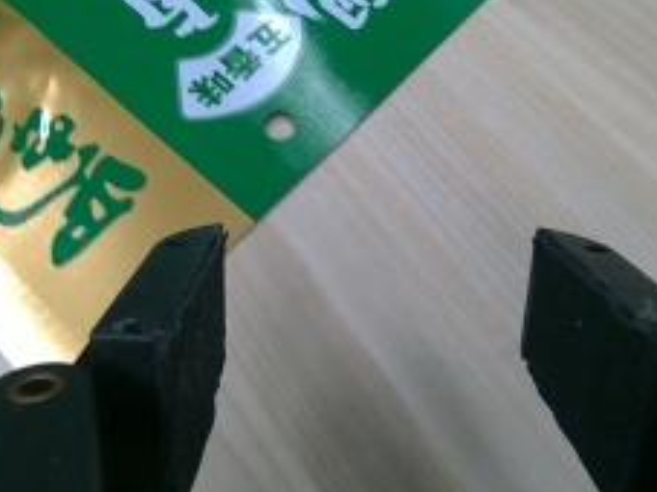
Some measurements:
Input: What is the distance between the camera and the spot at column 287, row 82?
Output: about 15.7 cm
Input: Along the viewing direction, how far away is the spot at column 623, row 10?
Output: about 17.0 cm
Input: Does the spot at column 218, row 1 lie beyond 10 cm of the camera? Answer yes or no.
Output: yes
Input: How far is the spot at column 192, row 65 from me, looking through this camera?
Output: about 15.7 cm
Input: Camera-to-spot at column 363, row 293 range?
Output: about 13.9 cm
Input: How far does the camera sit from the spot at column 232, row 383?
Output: about 13.2 cm
